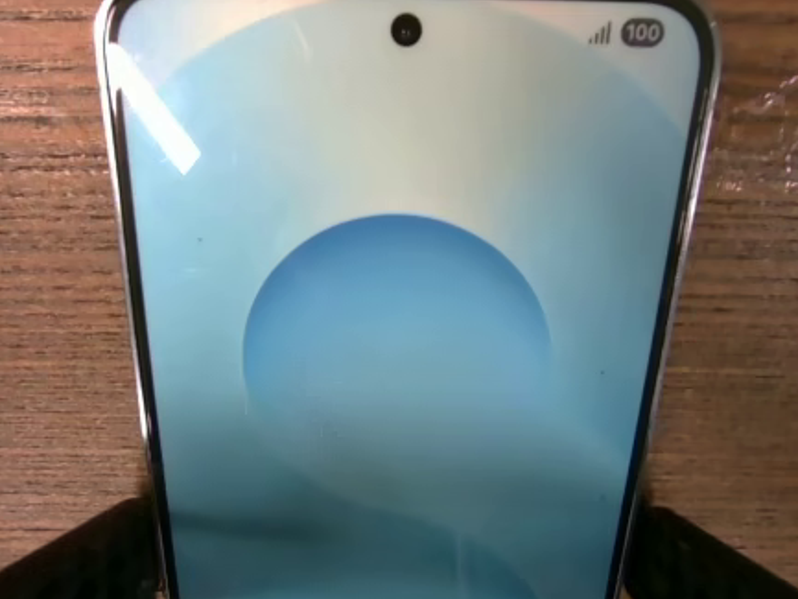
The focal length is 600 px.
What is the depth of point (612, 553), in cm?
9.2
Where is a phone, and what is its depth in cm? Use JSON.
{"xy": [408, 155], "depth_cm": 7.2}
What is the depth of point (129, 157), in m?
0.073
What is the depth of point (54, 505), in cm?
9.6
